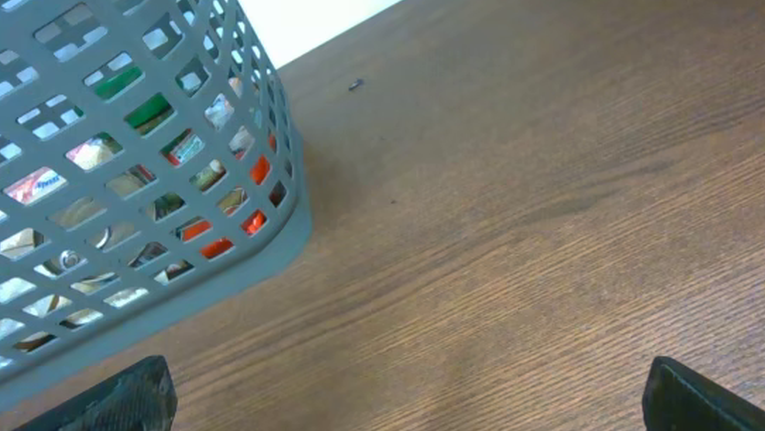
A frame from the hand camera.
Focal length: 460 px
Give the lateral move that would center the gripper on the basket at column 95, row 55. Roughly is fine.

6 in left

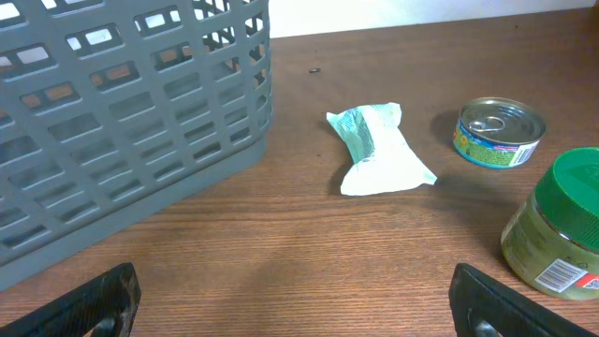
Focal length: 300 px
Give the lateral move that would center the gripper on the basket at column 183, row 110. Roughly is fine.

4 in left

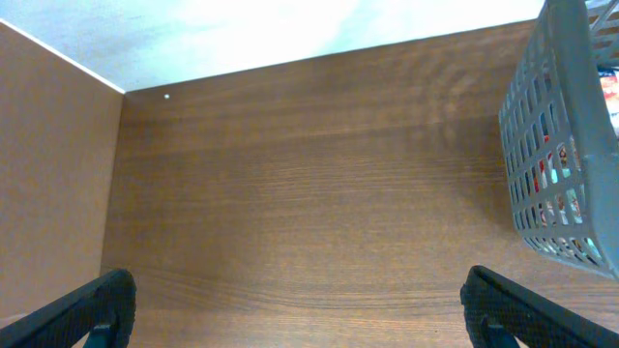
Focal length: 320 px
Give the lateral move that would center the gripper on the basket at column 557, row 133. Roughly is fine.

7 in right

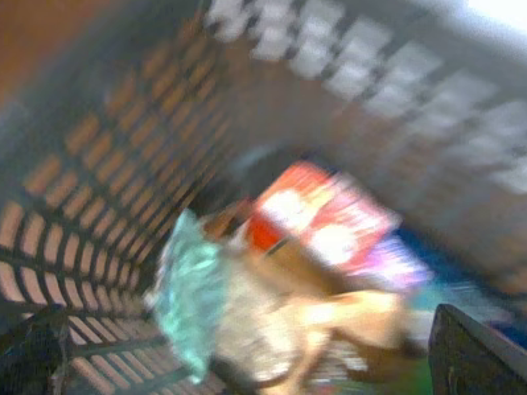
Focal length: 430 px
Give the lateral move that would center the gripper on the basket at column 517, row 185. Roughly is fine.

7 in right

